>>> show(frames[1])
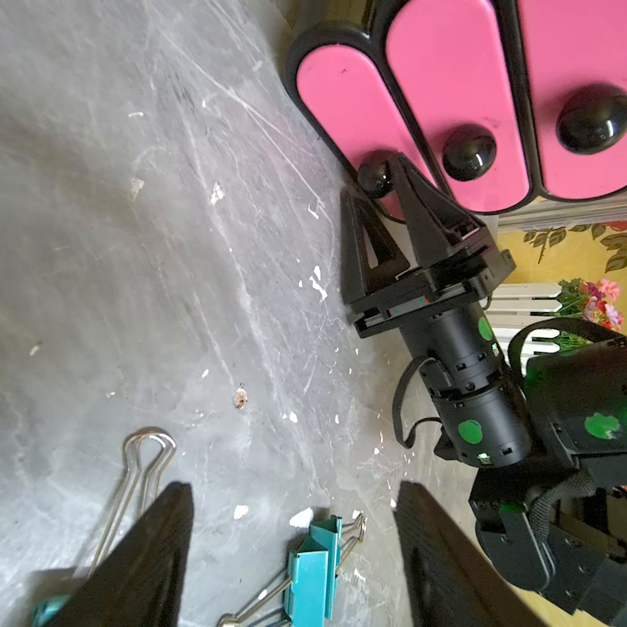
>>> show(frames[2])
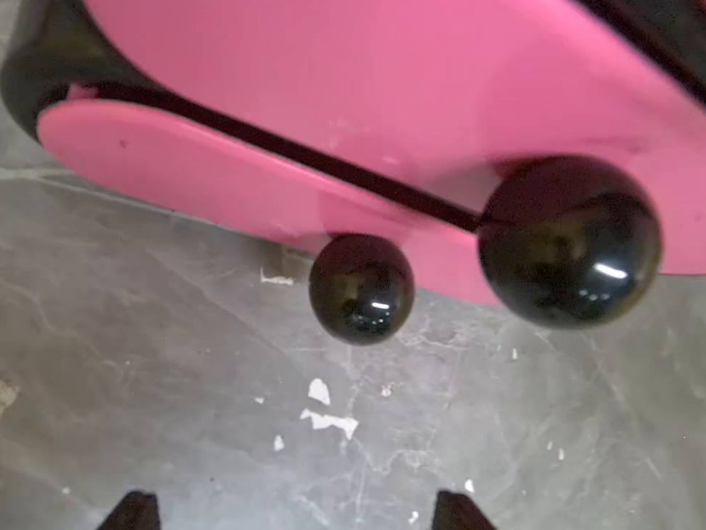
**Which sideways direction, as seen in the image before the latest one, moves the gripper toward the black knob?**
Right

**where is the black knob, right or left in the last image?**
Right

